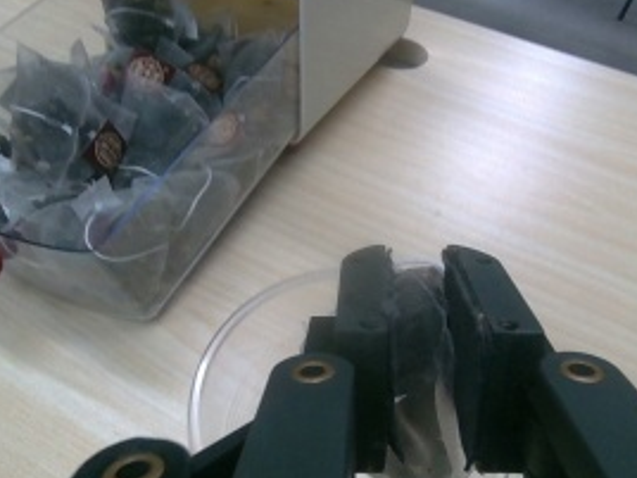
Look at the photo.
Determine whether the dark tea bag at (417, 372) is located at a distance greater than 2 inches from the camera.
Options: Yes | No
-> Yes
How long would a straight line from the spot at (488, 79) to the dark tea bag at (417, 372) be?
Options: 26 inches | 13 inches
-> 13 inches
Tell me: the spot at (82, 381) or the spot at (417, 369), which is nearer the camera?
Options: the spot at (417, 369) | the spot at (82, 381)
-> the spot at (417, 369)
